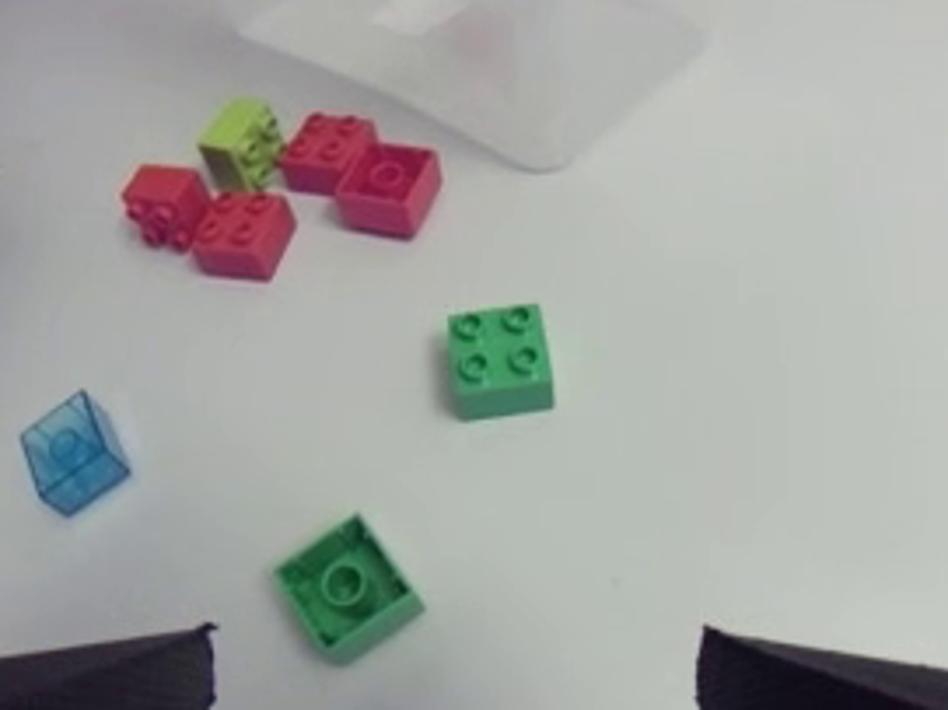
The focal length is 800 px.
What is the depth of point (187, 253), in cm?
32.3
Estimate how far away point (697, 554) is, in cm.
23.8
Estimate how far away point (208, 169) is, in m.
0.346
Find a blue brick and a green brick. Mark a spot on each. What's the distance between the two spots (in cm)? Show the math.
Blue brick: pixel (71, 449), depth ≈ 26.3 cm
Green brick: pixel (351, 596), depth ≈ 23.8 cm
Difference in the image plane ≈ 11.6 cm
Depth difference = 26.3 - 23.8 = 2.5 cm
Total distance = √(difference in the image plane² + depth difference²) = √(11.6² + 2.5²) = 11.9 cm
